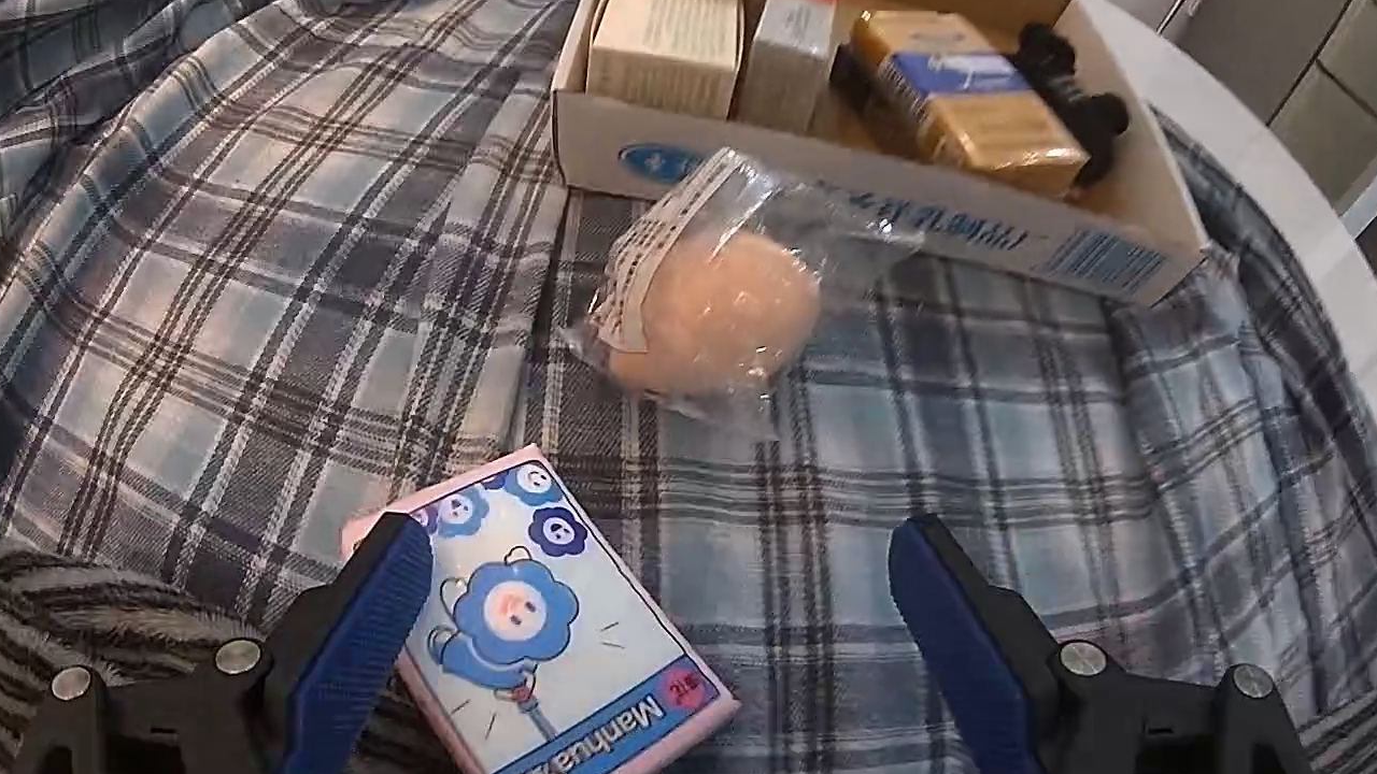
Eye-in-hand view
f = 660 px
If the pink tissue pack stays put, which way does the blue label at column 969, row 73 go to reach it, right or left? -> left
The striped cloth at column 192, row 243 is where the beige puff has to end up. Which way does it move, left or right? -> left
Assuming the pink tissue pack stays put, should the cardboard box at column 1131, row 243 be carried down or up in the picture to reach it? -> down
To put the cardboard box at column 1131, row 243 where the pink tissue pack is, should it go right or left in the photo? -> left
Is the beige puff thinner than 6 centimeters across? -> yes
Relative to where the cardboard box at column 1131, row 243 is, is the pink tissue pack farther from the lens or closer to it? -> closer
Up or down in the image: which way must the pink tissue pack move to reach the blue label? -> up
